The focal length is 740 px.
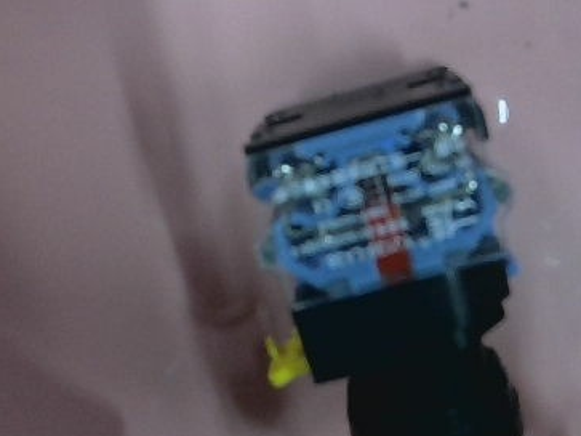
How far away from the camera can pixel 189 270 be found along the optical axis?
0.455 feet

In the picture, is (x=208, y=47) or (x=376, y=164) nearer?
(x=376, y=164)

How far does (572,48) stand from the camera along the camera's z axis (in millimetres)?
120

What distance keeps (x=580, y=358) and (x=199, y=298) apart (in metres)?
0.074

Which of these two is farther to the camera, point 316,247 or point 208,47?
point 208,47

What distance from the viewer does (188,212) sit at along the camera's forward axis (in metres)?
0.135

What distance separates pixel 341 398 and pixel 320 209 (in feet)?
0.189

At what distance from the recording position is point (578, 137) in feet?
0.409

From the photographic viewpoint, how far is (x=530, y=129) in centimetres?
12.5

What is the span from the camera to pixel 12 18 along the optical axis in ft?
0.410

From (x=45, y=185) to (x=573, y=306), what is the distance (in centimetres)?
9.9

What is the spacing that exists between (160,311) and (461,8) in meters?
0.077

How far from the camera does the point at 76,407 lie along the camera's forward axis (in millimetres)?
151

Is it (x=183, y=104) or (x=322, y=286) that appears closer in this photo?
(x=322, y=286)

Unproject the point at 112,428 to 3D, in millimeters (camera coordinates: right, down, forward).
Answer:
(-36, 43, 152)

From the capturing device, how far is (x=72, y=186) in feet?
0.441

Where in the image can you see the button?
(394, 310)

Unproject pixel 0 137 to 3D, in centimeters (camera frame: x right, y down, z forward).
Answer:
(-5.0, -1.4, 13.2)
